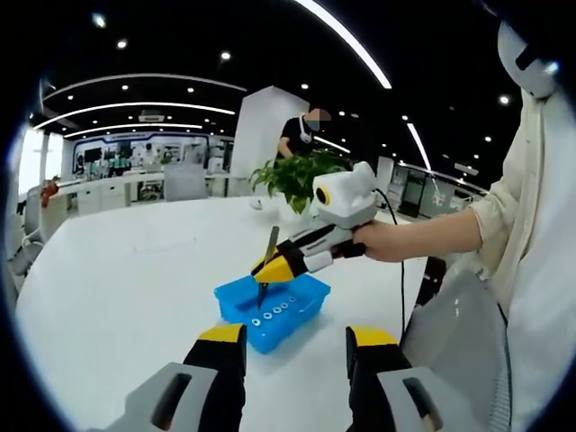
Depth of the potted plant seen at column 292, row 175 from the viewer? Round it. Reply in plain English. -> It's roughly 71cm from the lens.
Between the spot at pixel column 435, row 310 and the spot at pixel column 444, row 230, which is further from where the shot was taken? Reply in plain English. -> The spot at pixel column 435, row 310 is the more distant one.
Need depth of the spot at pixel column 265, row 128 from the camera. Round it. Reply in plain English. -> Around 263cm.
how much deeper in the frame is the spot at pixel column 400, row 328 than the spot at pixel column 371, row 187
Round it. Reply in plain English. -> The gap is 9cm.
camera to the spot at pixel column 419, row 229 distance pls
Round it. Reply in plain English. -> 23cm from the camera.
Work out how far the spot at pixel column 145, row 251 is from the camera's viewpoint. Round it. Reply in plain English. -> I'd estimate 39cm.
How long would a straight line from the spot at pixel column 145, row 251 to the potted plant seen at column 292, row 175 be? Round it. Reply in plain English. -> Straight line: 58cm.
